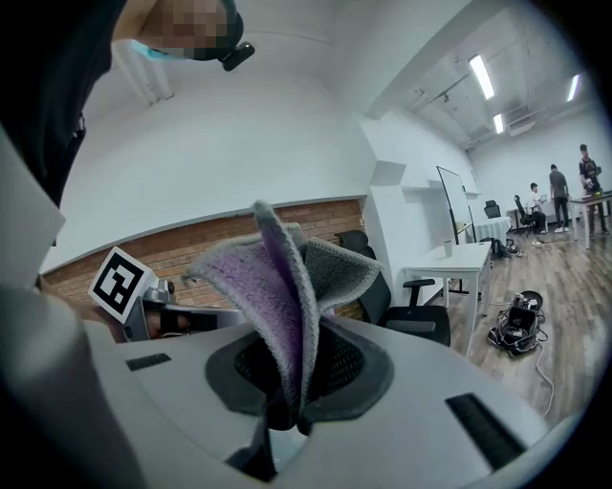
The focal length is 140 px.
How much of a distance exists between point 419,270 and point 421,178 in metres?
1.273

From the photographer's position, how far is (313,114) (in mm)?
1088

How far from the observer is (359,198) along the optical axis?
1173 millimetres

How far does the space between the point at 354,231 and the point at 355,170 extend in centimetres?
54.6

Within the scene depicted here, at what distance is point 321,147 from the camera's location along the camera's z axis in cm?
106.1

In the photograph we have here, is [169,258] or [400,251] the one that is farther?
[400,251]

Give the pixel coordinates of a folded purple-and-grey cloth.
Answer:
[278,287]

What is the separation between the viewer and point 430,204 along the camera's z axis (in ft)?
4.820

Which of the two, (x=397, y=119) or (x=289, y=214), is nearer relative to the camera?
(x=289, y=214)

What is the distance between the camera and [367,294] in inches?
33.40

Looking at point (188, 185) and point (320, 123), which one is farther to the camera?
point (320, 123)

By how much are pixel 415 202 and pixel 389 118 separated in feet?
4.213

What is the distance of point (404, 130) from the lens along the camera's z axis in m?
1.520

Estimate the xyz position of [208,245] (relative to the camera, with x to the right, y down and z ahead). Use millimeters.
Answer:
(-645, 26, 882)

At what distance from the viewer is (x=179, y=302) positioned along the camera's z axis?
786 mm

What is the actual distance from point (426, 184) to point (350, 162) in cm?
118.0

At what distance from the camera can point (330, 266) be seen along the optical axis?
9.5 cm

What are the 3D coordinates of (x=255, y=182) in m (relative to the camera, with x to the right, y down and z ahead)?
(-0.315, -0.390, 0.885)
